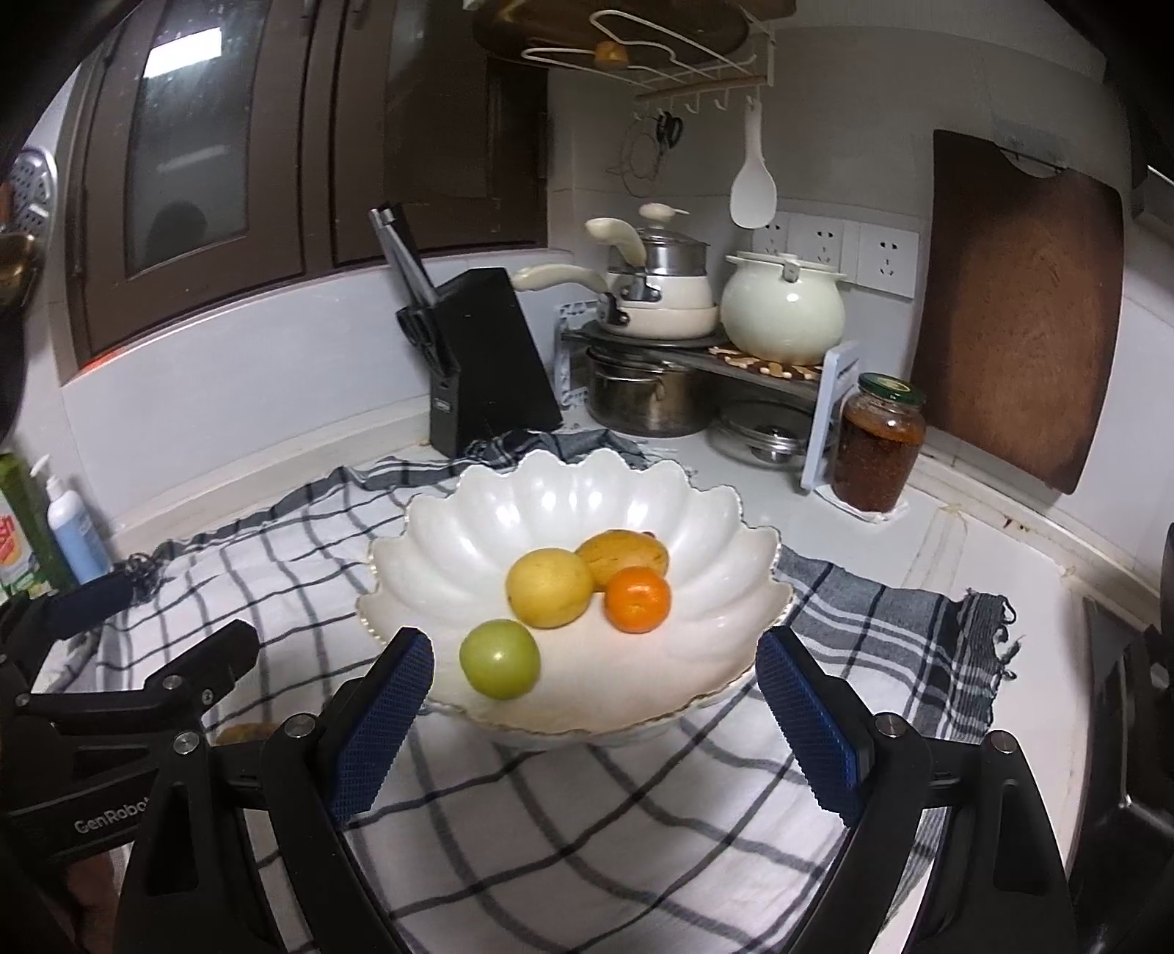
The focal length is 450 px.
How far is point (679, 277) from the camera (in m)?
0.532
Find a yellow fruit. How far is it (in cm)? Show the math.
Pixel: (548, 584)
Edges: (512, 608), (586, 566)
Span in the image = √((586 − 512)² + (608 − 566)²) = 85 px
Real span ≈ 5.7 cm
Depth = focal length × real span / span in the image = 450 × 5.7 / 85 = 30.2 cm
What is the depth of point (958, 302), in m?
0.365
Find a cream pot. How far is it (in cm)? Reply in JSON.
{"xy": [780, 303], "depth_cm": 44.4}
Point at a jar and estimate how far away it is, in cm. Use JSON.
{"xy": [882, 425], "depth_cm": 40.4}
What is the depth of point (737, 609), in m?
0.299
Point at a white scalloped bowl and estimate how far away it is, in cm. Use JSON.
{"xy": [609, 687], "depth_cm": 27.2}
